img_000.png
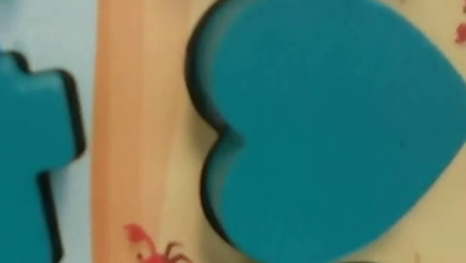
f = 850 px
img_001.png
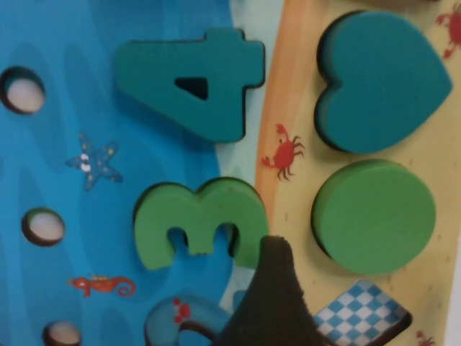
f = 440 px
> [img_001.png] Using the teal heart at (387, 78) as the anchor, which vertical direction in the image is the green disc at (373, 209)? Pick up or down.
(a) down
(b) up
(a) down
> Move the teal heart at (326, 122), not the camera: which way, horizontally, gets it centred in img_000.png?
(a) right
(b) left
(b) left
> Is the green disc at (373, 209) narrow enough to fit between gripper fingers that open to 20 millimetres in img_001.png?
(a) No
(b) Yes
(a) No
